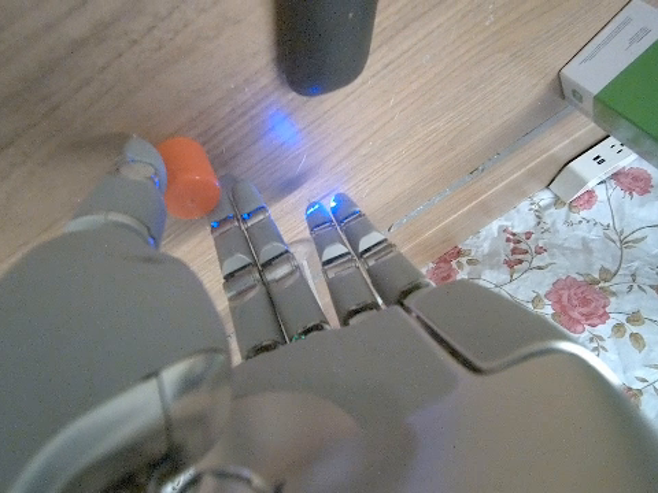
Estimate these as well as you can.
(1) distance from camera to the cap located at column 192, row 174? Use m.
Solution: It's roughly 0.127 m from the lens.
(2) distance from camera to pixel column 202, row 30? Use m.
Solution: It's roughly 0.113 m from the lens.
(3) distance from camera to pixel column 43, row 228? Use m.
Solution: It's roughly 0.132 m from the lens.
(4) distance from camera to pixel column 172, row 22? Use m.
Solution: It's roughly 0.106 m from the lens.
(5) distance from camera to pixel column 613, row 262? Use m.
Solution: It's roughly 0.528 m from the lens.
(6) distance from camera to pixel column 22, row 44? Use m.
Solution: It's roughly 0.088 m from the lens.
